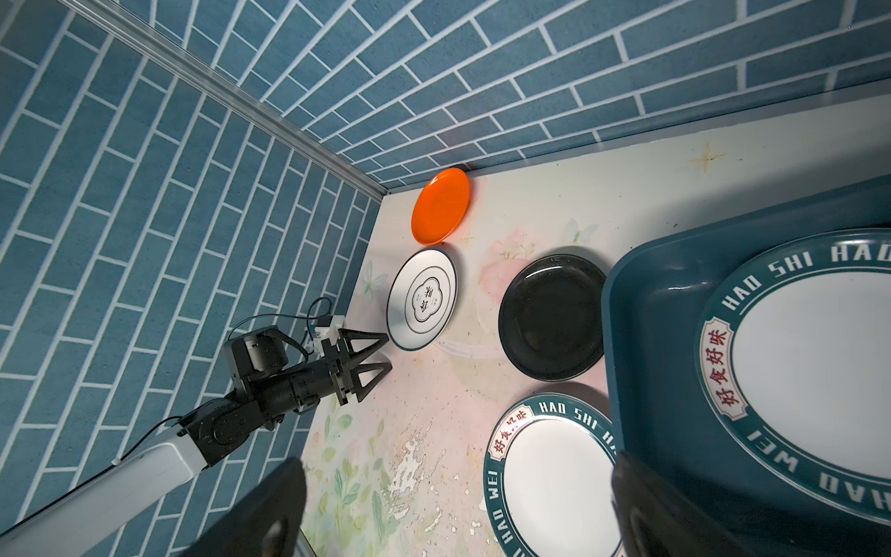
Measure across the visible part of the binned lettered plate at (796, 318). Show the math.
Real span ≈ 17.3 cm
Opposite edges: (793, 241), (793, 486)
Span in the image = 486 - 241 = 245 px
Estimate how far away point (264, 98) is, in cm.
61.0
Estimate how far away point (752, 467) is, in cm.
25.2
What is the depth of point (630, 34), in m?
0.313
